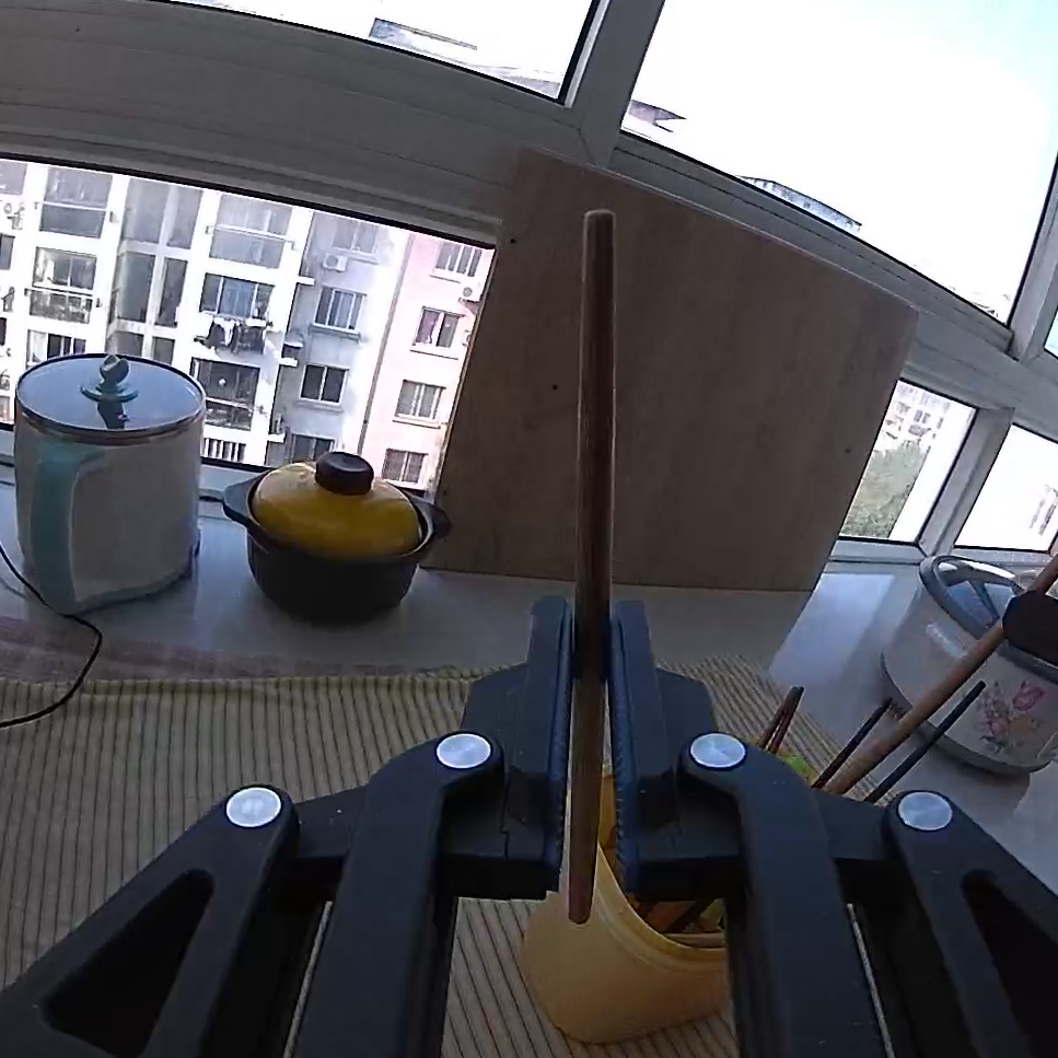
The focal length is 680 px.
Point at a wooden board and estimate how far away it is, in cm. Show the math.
Location: (759, 361)
Edges: (625, 583), (724, 218)
Span in pixels = √((724 - 625)² + (583 - 218)²) = 378 px
True span ≈ 41.6 cm
Distance = focal length × true span / span in pixels = 680 × 41.6 / 378 = 74.8 cm
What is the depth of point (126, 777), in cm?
30.2
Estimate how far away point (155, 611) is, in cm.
45.0
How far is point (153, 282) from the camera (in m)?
0.554
